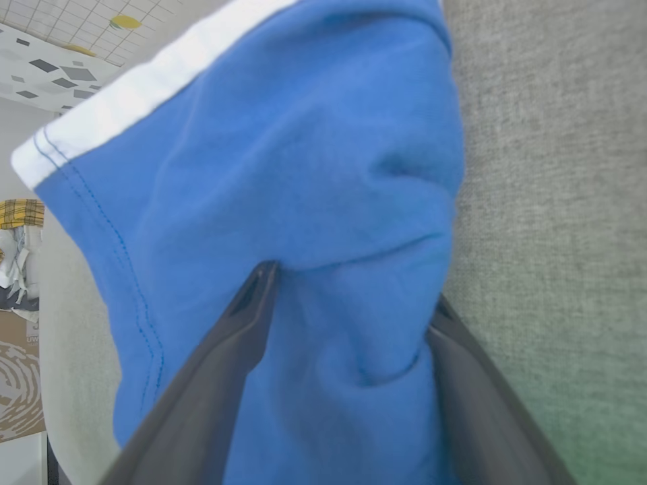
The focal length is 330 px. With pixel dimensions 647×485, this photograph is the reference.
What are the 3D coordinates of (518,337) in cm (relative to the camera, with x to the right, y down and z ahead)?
(5.3, 2.6, 8.9)

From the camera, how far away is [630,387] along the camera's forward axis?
0.241 ft

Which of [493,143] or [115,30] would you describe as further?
[115,30]

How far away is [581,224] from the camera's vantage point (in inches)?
3.20

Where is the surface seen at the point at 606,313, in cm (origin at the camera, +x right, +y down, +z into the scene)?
(6.8, 1.7, 7.7)

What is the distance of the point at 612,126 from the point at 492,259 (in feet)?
0.142

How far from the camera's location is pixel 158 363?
0.138 meters

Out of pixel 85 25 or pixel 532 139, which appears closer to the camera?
pixel 532 139

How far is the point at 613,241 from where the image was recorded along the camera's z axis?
3.03 inches

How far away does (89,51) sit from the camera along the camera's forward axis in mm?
995

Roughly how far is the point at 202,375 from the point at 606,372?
0.304 feet

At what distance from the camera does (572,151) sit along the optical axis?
0.083 metres

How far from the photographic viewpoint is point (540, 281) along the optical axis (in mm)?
86

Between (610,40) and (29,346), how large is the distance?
6.456 feet

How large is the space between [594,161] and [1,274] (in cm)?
156.8

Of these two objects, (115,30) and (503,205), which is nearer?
(503,205)

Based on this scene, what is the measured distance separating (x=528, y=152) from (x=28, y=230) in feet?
5.341

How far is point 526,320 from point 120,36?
122.8 cm

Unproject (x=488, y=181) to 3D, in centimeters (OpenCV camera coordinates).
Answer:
(4.8, -1.8, 9.6)

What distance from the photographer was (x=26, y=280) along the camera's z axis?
3.975 ft

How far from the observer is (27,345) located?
1416 millimetres
